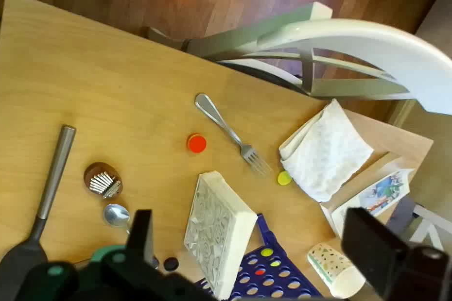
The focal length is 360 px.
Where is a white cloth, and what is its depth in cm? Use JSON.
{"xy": [326, 151], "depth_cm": 70.1}
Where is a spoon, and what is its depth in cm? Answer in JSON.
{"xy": [114, 211], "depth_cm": 62.6}
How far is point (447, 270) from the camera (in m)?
0.11
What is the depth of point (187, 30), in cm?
131.6
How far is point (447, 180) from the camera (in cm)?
138.2
